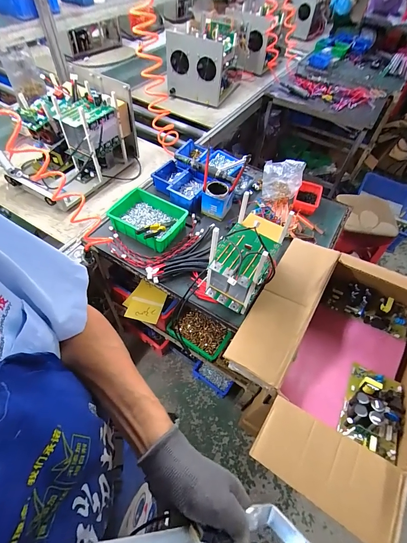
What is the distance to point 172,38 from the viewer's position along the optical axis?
124.1cm

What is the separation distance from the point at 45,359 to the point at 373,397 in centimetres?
80.7

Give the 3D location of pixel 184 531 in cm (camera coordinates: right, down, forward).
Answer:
(-1.8, 24.6, 26.2)

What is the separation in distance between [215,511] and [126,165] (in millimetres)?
1273

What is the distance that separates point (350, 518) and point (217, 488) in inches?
17.99

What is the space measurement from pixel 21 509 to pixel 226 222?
0.958 m

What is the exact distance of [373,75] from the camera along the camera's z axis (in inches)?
71.96

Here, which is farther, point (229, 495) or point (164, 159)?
point (164, 159)

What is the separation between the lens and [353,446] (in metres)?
0.606

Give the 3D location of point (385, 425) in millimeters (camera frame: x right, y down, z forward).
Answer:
(466, 393, 706)

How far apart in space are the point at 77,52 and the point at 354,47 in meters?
1.880

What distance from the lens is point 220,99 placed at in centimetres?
158.0

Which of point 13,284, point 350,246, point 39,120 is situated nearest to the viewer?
point 13,284

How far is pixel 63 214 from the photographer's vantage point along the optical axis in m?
1.041

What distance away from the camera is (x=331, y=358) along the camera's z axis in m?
0.856

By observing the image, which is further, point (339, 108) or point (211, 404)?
point (339, 108)

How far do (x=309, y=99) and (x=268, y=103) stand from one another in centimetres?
28.7

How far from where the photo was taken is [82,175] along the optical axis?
1.135 meters

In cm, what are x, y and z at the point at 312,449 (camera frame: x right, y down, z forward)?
(24.3, 39.6, 61.6)

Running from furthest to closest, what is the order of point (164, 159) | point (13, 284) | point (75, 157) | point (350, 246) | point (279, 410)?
1. point (350, 246)
2. point (164, 159)
3. point (75, 157)
4. point (279, 410)
5. point (13, 284)

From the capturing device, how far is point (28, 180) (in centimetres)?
100.7

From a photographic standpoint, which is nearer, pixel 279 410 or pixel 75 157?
pixel 279 410

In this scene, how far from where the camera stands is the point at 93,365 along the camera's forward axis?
347mm
